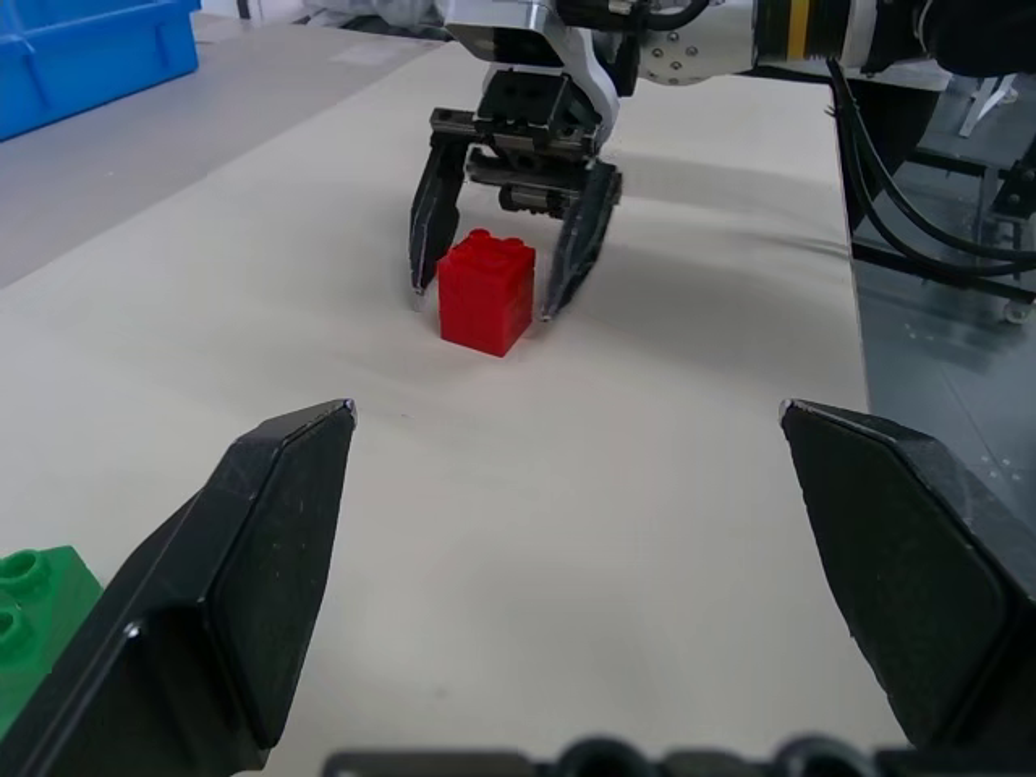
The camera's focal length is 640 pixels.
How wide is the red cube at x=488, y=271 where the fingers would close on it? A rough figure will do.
about 4 cm
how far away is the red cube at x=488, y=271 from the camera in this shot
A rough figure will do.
about 25 cm
